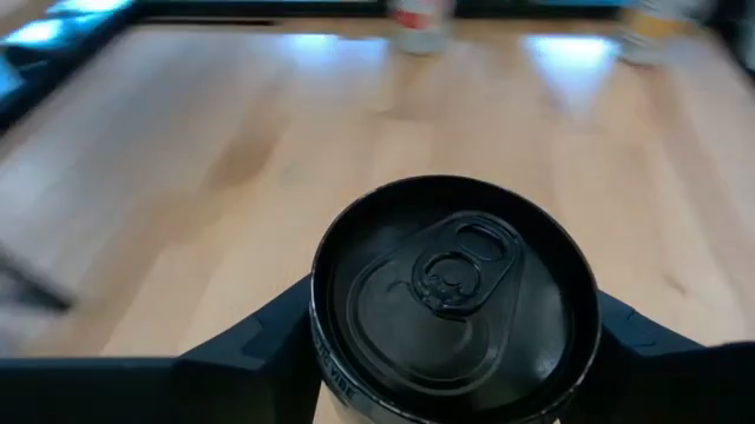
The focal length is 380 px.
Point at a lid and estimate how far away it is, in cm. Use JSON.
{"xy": [457, 331], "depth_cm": 6.7}
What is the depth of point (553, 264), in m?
0.076
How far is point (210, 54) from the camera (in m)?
0.460
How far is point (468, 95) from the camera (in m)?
0.373
